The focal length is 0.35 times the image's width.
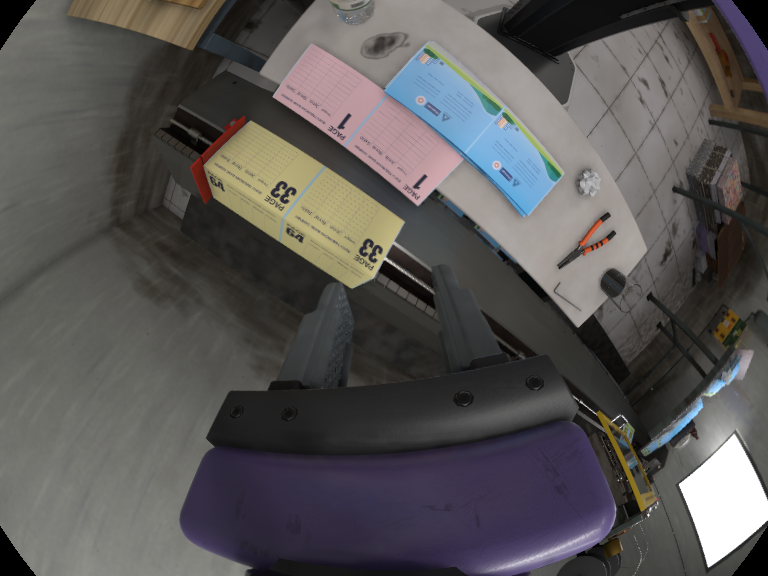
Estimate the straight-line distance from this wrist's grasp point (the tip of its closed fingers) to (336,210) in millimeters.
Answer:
282

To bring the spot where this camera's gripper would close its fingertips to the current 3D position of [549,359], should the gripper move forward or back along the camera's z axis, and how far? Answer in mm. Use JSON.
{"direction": "back", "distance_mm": 94}

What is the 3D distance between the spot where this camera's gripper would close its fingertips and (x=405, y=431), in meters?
0.104

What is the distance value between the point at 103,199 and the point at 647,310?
3251 mm

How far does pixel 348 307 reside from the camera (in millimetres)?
152

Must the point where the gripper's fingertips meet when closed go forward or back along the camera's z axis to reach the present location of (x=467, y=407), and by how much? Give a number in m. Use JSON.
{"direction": "back", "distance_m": 0.099}

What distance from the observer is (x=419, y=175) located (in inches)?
16.46

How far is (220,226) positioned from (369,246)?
0.359m

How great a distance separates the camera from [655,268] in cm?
119.7

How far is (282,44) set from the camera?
0.994 ft

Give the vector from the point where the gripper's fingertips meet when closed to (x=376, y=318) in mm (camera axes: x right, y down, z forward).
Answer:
(-21, 65, 463)

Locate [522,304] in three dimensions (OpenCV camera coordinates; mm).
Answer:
(302, 36, 541)

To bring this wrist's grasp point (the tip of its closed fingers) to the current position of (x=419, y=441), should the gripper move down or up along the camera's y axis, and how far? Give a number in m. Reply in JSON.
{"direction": "down", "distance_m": 0.028}

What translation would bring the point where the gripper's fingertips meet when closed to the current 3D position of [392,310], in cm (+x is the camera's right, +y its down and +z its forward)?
(1.2, 3.9, 36.2)

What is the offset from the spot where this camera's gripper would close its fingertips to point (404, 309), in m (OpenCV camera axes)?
(0.032, 0.034, 0.323)

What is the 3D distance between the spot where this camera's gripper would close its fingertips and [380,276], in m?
0.259

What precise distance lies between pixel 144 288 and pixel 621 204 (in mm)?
1487

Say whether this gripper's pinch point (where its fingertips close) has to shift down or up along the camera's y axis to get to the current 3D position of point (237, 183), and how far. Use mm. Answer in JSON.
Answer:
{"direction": "up", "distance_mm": 157}

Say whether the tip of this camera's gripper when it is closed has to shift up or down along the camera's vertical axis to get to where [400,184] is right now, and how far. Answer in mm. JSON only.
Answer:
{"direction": "up", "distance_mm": 176}

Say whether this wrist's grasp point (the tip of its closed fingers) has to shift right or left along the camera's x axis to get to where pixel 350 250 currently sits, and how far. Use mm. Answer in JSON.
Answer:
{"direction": "left", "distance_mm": 53}
